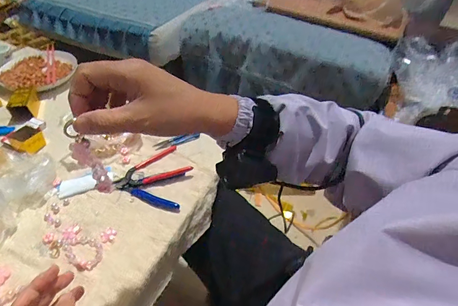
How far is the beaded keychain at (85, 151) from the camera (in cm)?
29.4
